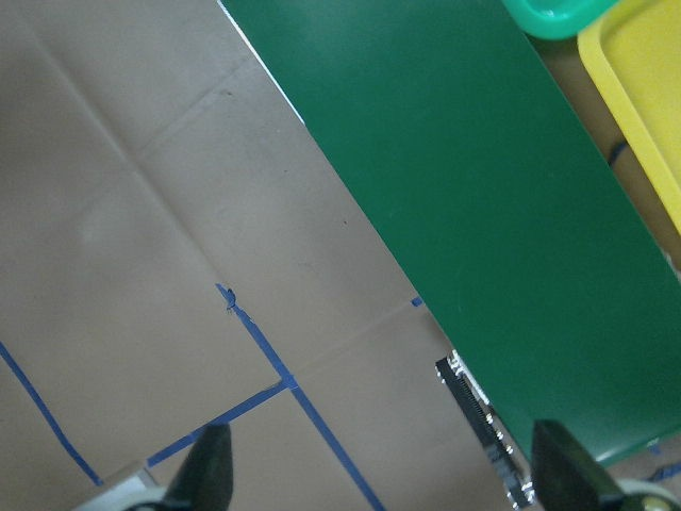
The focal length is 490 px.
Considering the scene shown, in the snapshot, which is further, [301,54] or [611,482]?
[301,54]

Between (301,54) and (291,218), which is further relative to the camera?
(291,218)

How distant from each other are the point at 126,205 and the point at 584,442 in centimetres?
42.8

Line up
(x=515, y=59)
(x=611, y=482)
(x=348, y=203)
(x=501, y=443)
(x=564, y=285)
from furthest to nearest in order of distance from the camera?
(x=348, y=203), (x=501, y=443), (x=564, y=285), (x=515, y=59), (x=611, y=482)

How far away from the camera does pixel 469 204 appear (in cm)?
33.4

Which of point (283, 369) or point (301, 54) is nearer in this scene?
point (301, 54)

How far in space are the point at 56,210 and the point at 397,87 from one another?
34.8 centimetres

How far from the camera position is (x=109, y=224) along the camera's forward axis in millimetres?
462

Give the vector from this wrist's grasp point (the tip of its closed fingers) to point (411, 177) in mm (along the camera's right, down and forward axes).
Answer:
(33, -111, 177)

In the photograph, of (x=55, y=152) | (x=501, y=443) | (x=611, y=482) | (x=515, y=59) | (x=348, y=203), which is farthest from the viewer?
(x=55, y=152)

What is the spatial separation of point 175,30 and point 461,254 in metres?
0.303

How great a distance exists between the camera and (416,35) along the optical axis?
0.318 meters

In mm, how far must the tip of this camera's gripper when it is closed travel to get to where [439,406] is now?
303

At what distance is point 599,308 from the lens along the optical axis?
33.3 centimetres

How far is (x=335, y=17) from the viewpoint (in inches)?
12.72

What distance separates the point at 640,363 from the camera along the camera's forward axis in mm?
334

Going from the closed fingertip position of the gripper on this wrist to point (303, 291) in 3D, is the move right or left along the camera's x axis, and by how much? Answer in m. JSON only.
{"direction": "left", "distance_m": 0.050}

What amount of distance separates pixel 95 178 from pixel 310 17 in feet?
0.855

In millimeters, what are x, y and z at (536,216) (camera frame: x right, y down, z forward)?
(127, -24, 328)

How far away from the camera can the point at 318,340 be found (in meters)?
0.450

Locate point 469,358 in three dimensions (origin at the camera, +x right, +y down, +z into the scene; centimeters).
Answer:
(8.8, 7.6, 35.4)

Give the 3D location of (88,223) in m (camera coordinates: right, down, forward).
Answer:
(-0.244, -0.028, 0.465)

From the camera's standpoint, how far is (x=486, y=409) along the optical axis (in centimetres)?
37.2

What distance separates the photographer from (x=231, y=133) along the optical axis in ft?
1.395

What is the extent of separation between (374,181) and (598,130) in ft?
0.604

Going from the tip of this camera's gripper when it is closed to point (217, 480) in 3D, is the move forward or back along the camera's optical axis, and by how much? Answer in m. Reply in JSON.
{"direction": "back", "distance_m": 0.031}

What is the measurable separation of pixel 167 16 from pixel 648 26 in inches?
14.87
